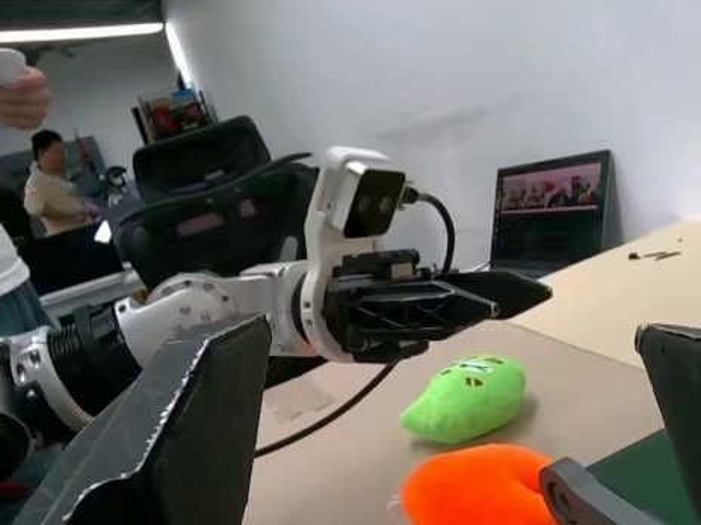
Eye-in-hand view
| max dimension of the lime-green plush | 11.0 centimeters |
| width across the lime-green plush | 6.4 centimeters |
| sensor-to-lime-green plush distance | 46.6 centimeters |
